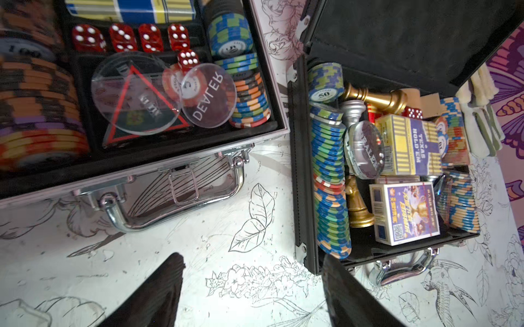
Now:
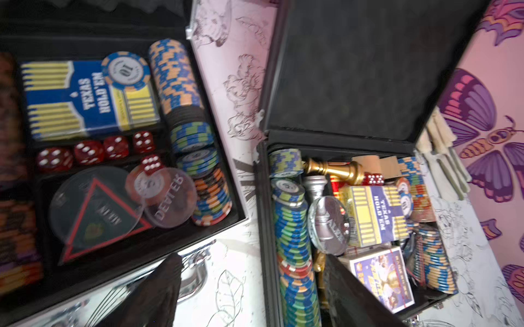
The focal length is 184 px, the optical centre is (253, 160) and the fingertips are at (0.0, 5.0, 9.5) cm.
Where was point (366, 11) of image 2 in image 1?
out of view
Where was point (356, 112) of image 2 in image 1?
[406, 39]
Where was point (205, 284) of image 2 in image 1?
[239, 192]
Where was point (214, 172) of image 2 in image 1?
[255, 75]
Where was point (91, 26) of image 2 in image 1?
out of view
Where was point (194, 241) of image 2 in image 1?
[236, 140]
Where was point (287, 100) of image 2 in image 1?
[337, 9]
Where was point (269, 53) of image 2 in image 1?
out of view
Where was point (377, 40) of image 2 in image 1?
out of view
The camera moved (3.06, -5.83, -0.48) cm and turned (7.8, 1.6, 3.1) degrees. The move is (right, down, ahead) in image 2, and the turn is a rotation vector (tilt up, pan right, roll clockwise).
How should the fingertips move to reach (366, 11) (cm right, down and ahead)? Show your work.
In image 1: out of view, so can't triangulate
Estimated depth ≈ 17.5 cm
Right of the camera ≈ 10.8 cm
Down from the camera ≈ -13.3 cm
From the fingertips = (right, down, depth) - fingertips = (10.8, -13.3, 17.5) - (0.0, 5.0, 9.5) = (10.8, -18.3, 8.0) cm
Between the fingers? no
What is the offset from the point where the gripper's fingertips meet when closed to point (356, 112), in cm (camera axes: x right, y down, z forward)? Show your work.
In image 1: (406, 39)
Lens distortion: small
Corrected for the turn = (406, 39) rotated by (-7.8, -1.6, -3.1) degrees = (381, 67)
Parallax in y = 67 - 112 = -45 px
Pixels from centre = 67 - 160 = -93 px
Depth = (focal length × move down - pixels from centre × move ahead) / parallax = (184 × (-5.83) - (-93) × (-0.48)) / (-45) = (-1072.72 - 44.64) / (-45) = -1117.36 / (-45) = 24.8 cm
Right of the camera ≈ 13.9 cm
Down from the camera ≈ -6.0 cm
From the fingertips = (right, down, depth) - fingertips = (13.9, -6.0, 24.8) - (0.0, 5.0, 9.5) = (13.9, -11.0, 15.3) cm
Between the fingers? no
